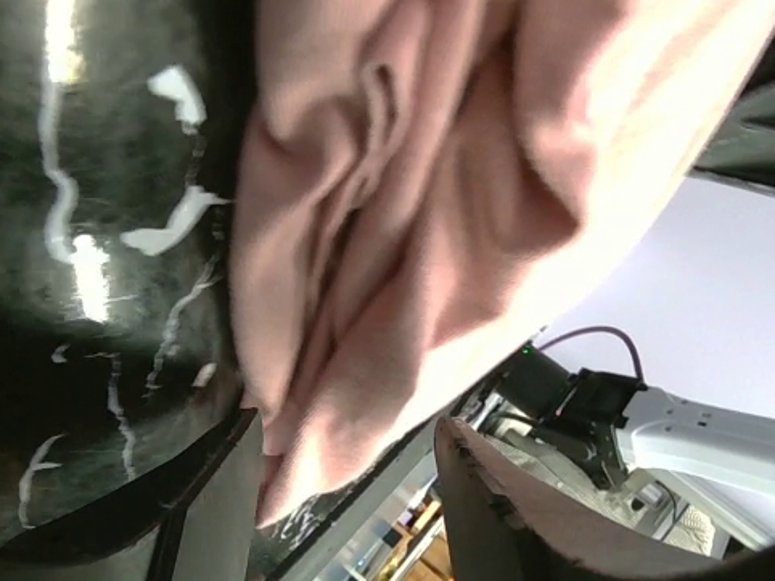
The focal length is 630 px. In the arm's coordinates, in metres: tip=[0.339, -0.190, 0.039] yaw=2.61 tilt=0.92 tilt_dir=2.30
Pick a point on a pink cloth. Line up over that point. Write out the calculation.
Pink cloth: at (476, 123)
Spot straight below the gripper: (348, 426)
Gap right in the image ≈ 0.031 m
Gap up in the image ≈ 0.073 m
Image right, in the arm's axes = (cos(yaw), sin(yaw)) = (cos(2.61), sin(2.61)) = (-0.862, 0.507)
Image up, in the arm's axes = (-sin(yaw), cos(yaw)) = (-0.507, -0.862)
Move = gap right × image right + gap up × image up = 0.031 × (-0.862, 0.507) + 0.073 × (-0.507, -0.862) = (-0.064, -0.047) m
New position = tip + move = (0.339, -0.190) + (-0.064, -0.047) = (0.275, -0.237) m
Distance to move = √((-0.064)² + (-0.047)²) = 0.079 m
Lined up before the move (within 0.02 m)? 0.079 ≥ 0.02, so no
